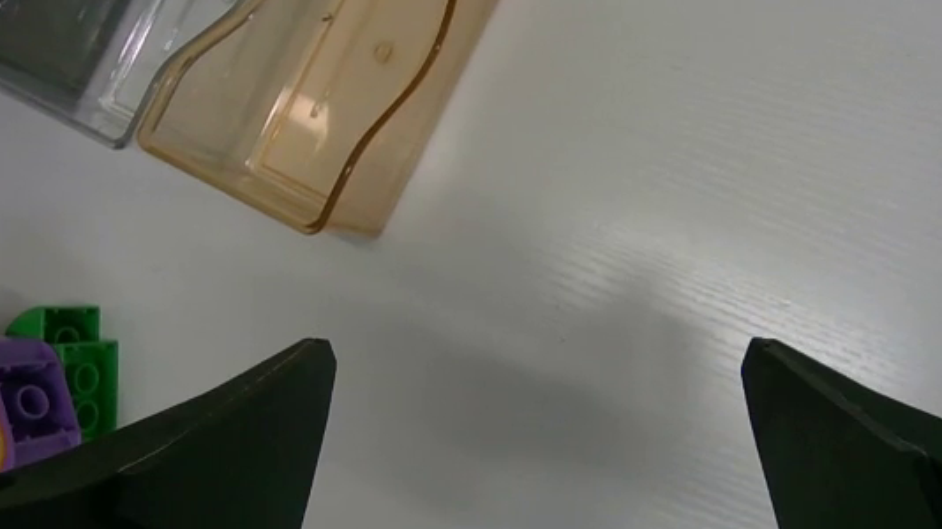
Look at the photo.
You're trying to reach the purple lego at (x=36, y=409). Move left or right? left
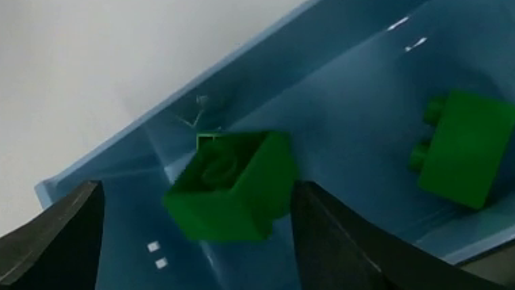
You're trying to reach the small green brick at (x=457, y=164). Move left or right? right
